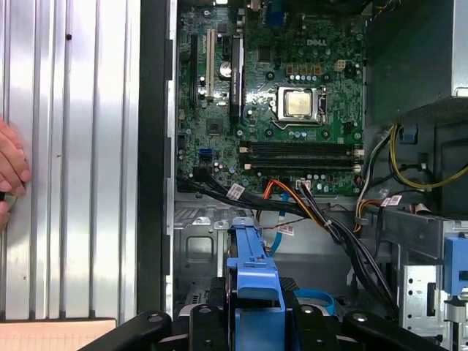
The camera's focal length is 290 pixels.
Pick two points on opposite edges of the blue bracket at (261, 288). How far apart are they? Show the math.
True size ≈ 1.9 cm
Edges: (237, 291), (280, 286)
Size in pixels = √((280 − 237)² + (291 − 286)²) = 43 px
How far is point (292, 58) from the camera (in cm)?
38.0
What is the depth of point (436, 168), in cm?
39.4
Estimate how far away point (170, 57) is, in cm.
22.5
